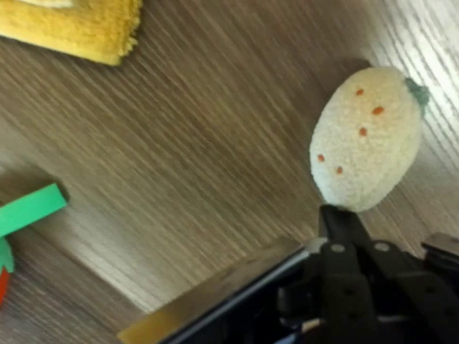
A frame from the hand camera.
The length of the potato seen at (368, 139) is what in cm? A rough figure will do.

About 6 centimetres.

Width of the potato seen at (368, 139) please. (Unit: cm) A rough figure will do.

About 4 centimetres.

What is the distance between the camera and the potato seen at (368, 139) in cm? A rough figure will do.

About 14 centimetres.

